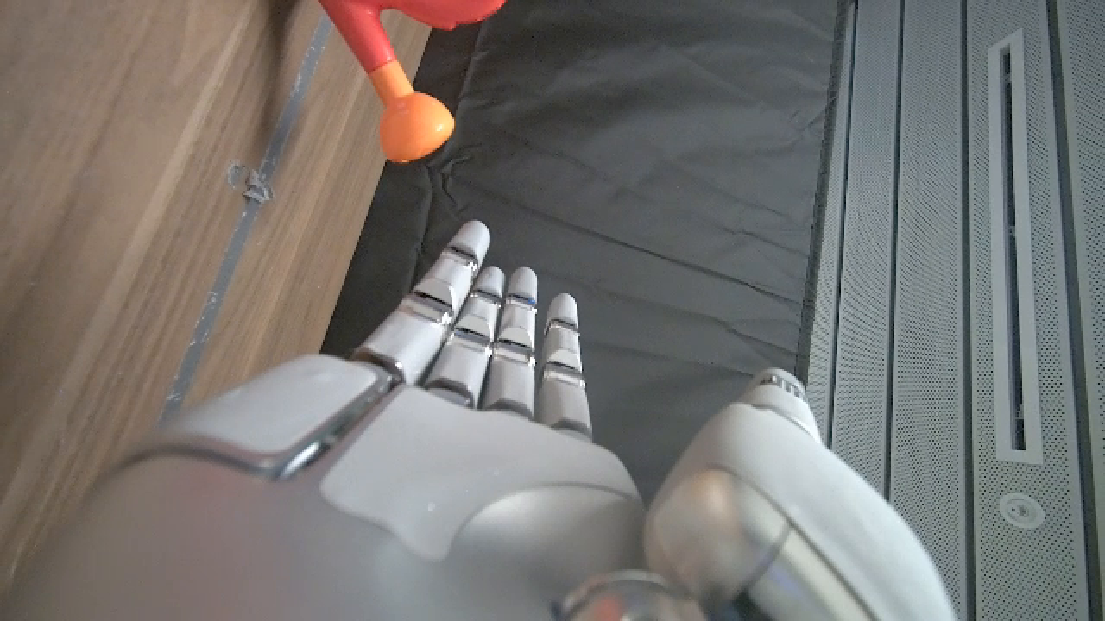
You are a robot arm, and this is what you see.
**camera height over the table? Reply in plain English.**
The lens's height over the table is 16.8 centimeters.

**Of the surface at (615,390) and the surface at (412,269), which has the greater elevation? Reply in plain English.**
The one that's higher is the surface at (615,390).

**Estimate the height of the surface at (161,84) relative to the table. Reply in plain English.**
The surface at (161,84) is 0.0 centimeters above the table.

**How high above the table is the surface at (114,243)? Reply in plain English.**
Relative to the table, the height of the surface at (114,243) is 0.0 centimeters.

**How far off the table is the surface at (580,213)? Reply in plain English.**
The surface at (580,213) is 31.4 centimeters above the table.

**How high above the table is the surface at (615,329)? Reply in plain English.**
Relative to the table, the height of the surface at (615,329) is 42.0 centimeters.

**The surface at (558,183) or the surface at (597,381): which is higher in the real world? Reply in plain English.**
Of the surface at (558,183) and the surface at (597,381), the surface at (597,381) is higher.

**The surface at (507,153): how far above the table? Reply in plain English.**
The surface at (507,153) is 16.8 centimeters above the table.

